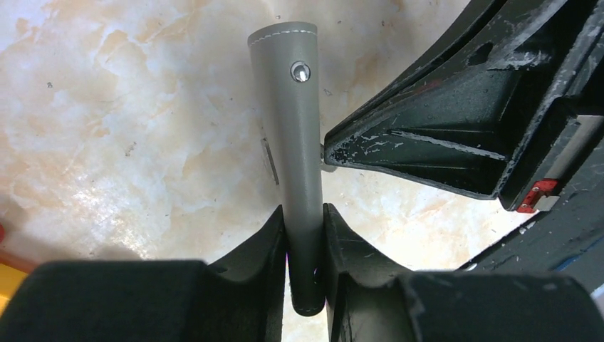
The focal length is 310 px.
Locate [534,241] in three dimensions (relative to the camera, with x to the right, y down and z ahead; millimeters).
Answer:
(201, 63, 270)

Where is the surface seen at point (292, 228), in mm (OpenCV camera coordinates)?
(-5, 20, 110)

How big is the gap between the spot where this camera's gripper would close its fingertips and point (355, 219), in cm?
7.3

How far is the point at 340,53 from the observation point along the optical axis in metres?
0.183

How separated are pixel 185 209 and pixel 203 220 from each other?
1.2 centimetres

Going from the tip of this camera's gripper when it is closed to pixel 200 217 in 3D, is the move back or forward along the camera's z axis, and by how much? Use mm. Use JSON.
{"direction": "forward", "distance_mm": 31}

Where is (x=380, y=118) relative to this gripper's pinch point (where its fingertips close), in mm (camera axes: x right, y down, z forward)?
(32, -42, -16)

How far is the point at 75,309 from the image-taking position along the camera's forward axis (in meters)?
0.031

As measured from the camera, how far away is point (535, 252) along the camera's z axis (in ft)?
0.897

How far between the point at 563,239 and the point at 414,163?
23.6 cm

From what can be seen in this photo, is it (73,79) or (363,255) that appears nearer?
(363,255)

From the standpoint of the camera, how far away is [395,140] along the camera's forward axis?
14.0 centimetres

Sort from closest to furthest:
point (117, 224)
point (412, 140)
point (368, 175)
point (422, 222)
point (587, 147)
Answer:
1. point (587, 147)
2. point (412, 140)
3. point (117, 224)
4. point (368, 175)
5. point (422, 222)

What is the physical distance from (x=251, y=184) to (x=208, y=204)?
0.089 ft

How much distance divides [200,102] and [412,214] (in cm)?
16.4

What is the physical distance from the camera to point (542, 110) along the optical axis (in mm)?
107

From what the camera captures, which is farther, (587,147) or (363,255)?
(587,147)

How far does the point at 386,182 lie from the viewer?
21.3 cm

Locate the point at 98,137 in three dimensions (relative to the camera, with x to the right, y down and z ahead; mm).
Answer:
(-107, -17, 156)

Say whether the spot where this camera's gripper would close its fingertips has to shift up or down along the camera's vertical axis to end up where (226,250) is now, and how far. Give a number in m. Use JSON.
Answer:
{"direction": "down", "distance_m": 0.030}

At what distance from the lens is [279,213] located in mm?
130

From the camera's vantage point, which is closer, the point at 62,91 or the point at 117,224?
the point at 62,91

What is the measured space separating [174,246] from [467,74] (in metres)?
0.172

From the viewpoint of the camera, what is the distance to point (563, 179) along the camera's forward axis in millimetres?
116

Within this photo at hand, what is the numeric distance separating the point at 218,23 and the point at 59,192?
12.0cm

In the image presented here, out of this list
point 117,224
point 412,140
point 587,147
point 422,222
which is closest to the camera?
point 587,147

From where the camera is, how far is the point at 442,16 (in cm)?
19.6
